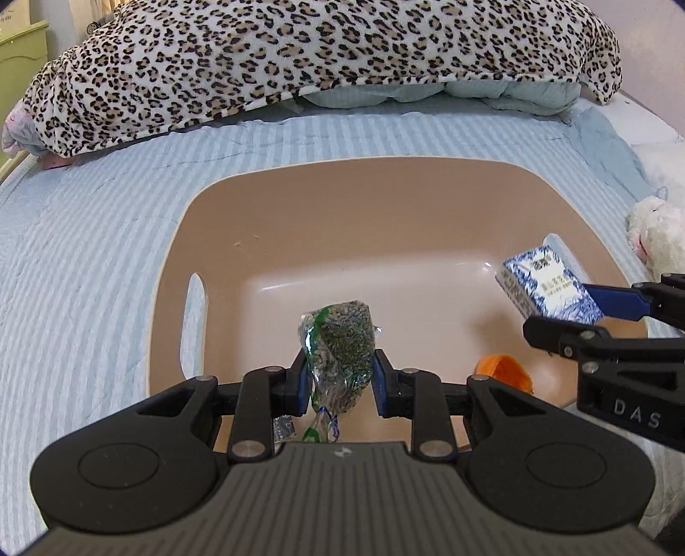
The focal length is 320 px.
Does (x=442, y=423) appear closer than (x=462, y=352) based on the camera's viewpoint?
Yes

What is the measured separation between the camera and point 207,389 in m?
0.085

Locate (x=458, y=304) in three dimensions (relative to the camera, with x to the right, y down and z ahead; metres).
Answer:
(0.107, 0.024, 0.287)

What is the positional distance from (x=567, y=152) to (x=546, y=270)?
0.527m

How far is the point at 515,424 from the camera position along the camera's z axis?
0.206 ft

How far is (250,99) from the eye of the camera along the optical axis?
489 mm

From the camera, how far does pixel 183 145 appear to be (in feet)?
1.575

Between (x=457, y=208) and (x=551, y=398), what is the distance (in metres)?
0.191

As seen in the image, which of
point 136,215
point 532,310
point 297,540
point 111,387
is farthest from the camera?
point 136,215

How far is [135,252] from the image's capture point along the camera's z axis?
1.055 feet

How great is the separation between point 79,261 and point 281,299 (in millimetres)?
294

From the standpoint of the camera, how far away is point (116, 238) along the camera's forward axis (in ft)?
1.111

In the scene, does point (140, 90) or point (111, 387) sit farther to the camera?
point (140, 90)

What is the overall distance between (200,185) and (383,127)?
316 millimetres

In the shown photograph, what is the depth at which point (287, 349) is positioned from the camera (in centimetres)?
25.9

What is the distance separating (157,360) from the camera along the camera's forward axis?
5.16 inches

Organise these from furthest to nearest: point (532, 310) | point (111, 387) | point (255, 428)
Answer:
point (111, 387) > point (532, 310) > point (255, 428)

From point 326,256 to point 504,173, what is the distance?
0.596 ft

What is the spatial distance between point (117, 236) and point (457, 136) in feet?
1.815

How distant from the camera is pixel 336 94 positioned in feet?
1.731

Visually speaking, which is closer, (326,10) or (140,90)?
(326,10)

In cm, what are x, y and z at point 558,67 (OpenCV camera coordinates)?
(45.1, -44.7, 44.5)

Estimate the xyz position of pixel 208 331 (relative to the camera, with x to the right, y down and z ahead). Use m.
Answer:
(-0.094, 0.036, 0.206)
